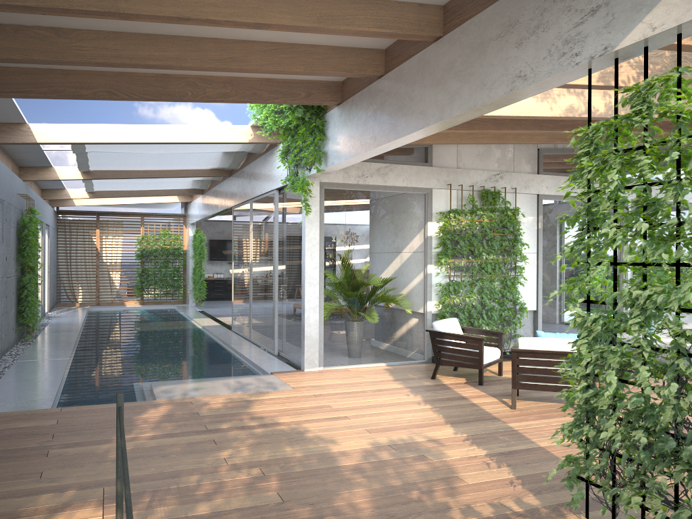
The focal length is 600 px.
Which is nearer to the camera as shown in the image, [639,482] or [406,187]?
[639,482]

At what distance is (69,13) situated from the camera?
401cm

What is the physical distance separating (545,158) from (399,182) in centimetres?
279

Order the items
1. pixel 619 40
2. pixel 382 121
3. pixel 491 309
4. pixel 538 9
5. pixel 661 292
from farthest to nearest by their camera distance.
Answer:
pixel 491 309
pixel 382 121
pixel 538 9
pixel 619 40
pixel 661 292

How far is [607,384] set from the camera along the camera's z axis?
3.27 m

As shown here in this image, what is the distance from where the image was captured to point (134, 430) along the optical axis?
5449 mm

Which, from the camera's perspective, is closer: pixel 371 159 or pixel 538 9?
pixel 538 9

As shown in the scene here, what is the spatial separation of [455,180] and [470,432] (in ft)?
15.6

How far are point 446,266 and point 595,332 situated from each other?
5.83m

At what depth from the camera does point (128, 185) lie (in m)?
15.4

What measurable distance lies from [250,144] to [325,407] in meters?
5.50

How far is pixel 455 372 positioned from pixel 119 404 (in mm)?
6122

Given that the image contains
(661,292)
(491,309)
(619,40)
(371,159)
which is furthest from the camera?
(491,309)

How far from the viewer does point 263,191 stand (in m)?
10.6

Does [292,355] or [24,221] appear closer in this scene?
[292,355]

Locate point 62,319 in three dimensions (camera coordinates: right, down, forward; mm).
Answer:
(-7153, 1526, 15121)

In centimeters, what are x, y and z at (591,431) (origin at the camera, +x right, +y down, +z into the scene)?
(141, 98, 343)

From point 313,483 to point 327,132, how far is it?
459cm

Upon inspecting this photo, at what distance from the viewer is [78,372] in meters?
8.62

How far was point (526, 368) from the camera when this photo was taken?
6260 millimetres

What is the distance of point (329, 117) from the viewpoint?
293 inches

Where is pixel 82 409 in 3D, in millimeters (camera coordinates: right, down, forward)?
(-2727, 1547, 6193)

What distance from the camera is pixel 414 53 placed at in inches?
214
